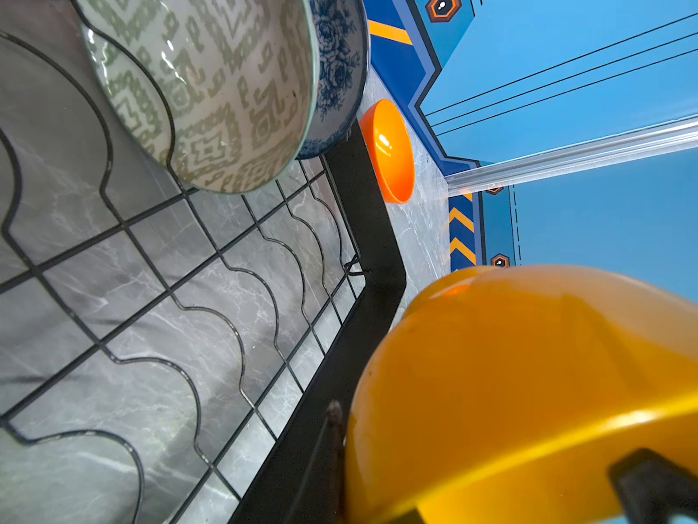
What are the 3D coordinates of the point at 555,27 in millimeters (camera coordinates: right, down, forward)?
(299, -317, 412)

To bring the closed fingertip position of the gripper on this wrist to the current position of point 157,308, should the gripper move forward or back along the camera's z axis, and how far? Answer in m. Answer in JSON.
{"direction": "forward", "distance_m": 0.078}

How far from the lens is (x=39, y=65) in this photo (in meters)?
0.14

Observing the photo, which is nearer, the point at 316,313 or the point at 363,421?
the point at 363,421

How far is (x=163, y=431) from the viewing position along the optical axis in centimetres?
17.2

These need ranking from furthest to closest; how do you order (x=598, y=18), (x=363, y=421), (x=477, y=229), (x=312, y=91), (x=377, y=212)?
(x=477, y=229)
(x=598, y=18)
(x=377, y=212)
(x=312, y=91)
(x=363, y=421)

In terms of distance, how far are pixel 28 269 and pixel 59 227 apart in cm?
2.1

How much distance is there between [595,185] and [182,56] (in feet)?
2.66

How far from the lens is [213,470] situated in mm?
192

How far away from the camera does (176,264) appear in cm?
18.3

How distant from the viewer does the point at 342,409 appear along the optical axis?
0.21 metres

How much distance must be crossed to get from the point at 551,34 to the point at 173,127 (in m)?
0.53

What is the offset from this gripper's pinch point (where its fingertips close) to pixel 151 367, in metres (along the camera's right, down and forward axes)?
(-0.113, 0.006, 0.074)

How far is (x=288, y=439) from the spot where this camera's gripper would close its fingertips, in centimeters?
13.9

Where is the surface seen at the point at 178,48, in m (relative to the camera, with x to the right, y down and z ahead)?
(-0.097, -0.114, 0.167)

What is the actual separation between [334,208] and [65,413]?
0.23 meters

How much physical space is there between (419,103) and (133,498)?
2.056ft

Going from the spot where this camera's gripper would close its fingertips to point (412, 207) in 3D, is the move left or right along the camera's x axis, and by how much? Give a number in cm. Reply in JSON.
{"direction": "right", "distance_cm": 11.4}

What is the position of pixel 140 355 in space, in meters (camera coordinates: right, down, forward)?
(-0.115, 0.048, 0.165)

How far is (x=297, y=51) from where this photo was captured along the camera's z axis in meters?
0.15

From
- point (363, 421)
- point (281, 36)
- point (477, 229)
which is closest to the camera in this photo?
point (363, 421)

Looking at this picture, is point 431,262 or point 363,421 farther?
point 431,262

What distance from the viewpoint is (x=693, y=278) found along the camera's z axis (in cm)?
54.1

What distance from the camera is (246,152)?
0.585ft

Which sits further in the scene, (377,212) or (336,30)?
(377,212)

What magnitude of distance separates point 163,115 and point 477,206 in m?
0.77

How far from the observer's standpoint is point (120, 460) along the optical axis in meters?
0.15
